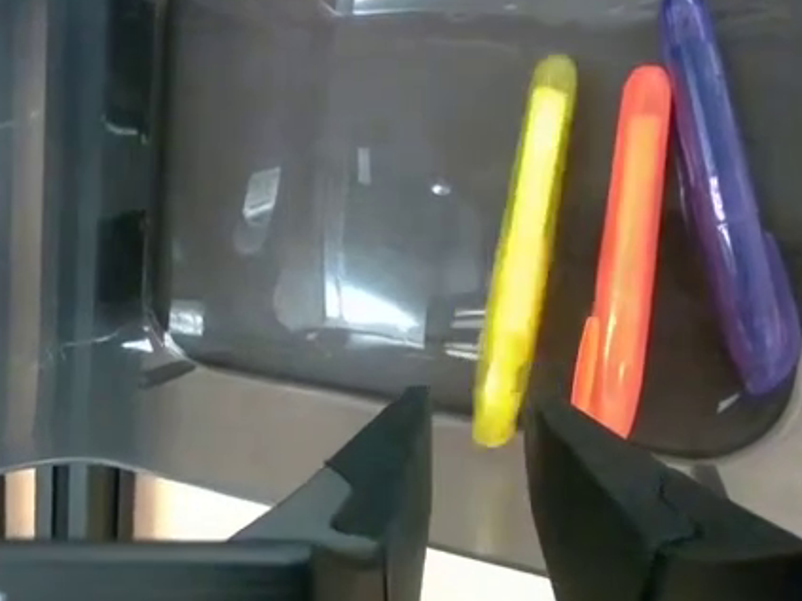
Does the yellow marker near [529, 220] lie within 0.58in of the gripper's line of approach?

No.

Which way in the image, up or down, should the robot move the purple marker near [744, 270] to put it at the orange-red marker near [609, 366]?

Down.

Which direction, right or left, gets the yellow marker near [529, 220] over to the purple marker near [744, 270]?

Right.

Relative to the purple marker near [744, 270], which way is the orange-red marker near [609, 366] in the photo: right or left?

Left.

